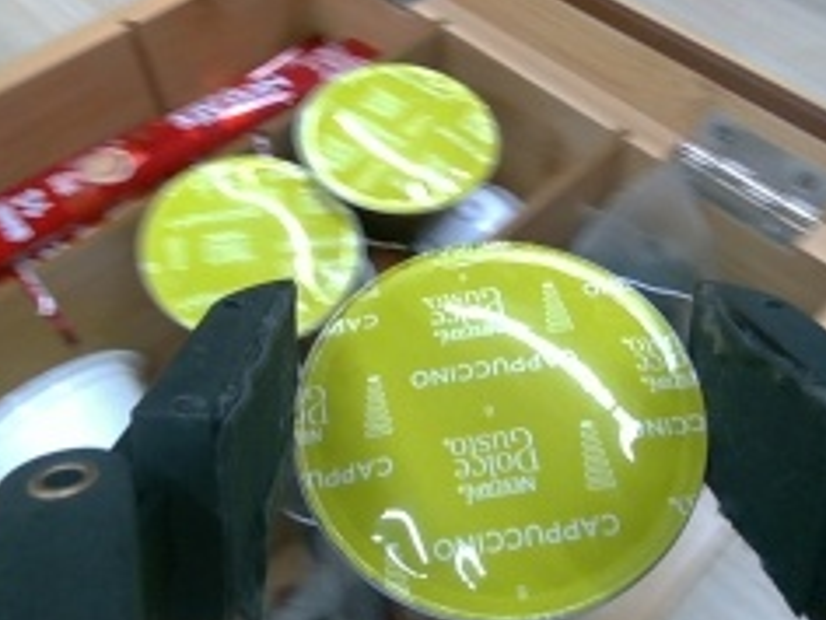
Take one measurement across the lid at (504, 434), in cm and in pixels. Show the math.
Actual span ≈ 4.4 cm
Edges: (295, 434), (705, 434)
Span in pixels = 705 - 295 = 410 px
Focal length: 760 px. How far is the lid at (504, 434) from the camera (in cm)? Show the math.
Distance from the camera = focal length × actual span / span in pixels = 760 × 4.4 / 410 = 8.2 cm
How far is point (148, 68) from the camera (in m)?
0.25
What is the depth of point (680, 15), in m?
0.36
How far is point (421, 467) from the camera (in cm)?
8.0
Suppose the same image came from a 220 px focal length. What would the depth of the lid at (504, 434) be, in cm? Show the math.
Distance from the camera = focal length × actual span / span in pixels = 220 × 4.4 / 410 = 2.4 cm
